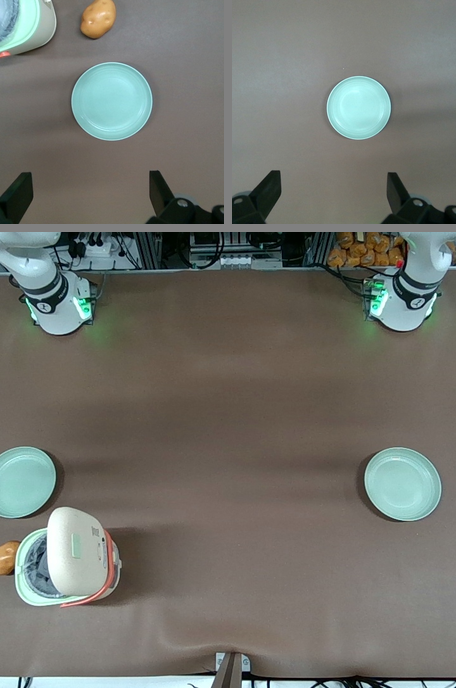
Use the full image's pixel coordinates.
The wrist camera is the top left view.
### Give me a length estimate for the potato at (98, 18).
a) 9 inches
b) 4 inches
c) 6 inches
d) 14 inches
b

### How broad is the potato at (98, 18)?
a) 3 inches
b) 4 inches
a

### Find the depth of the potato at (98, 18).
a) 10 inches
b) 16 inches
b

